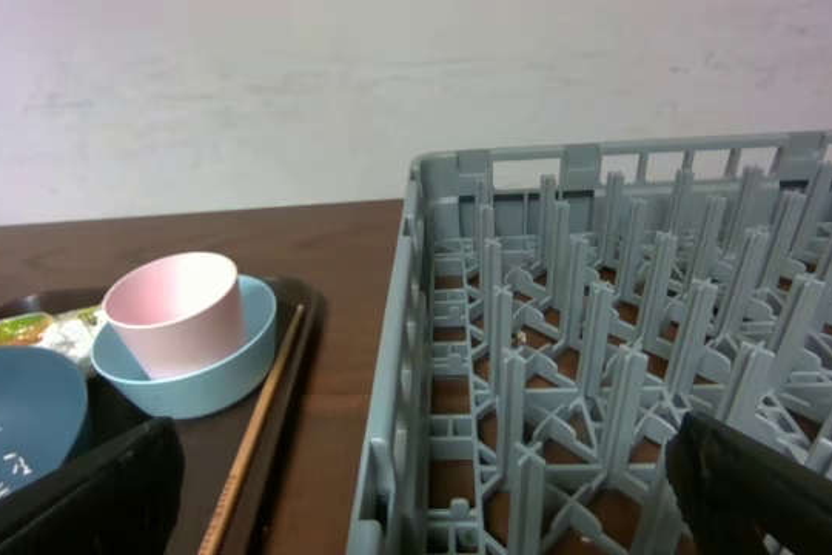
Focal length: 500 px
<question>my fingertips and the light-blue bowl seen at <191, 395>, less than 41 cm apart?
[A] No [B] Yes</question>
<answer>B</answer>
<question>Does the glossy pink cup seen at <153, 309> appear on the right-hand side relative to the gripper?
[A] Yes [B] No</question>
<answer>B</answer>
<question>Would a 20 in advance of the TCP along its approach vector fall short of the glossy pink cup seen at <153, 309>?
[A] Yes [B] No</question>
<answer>B</answer>
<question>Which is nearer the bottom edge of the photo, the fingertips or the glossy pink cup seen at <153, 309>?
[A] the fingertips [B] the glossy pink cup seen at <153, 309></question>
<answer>A</answer>
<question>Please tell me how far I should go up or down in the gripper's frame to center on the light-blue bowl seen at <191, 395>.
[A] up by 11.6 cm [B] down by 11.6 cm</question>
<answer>B</answer>
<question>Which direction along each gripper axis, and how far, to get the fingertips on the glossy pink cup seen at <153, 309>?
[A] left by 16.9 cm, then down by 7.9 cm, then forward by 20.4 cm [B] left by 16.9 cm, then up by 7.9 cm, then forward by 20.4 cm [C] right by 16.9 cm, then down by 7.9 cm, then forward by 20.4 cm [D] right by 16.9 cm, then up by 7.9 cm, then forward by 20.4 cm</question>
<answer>A</answer>
